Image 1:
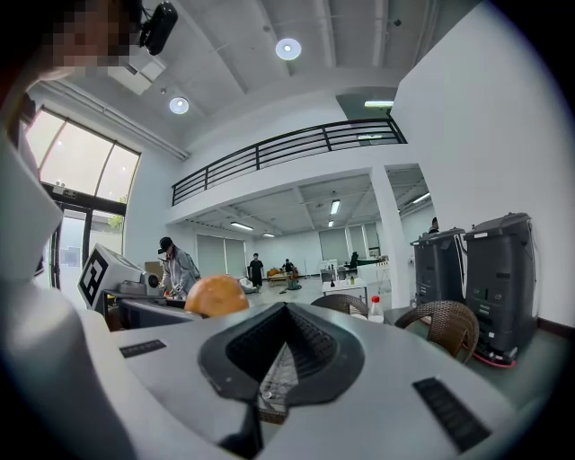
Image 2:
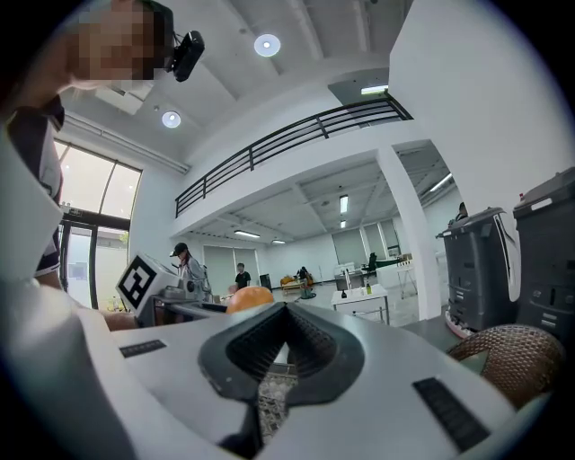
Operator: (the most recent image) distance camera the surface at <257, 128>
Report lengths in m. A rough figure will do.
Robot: 2.6
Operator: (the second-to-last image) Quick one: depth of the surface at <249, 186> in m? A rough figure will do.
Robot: 2.4
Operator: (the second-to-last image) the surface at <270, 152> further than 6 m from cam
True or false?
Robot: False
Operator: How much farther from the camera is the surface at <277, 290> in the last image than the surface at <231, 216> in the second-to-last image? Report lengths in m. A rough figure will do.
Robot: 1.5
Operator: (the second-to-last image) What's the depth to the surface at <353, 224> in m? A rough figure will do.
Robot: 5.3
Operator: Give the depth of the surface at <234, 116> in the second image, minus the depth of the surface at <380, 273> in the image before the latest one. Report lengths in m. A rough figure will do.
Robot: -0.8
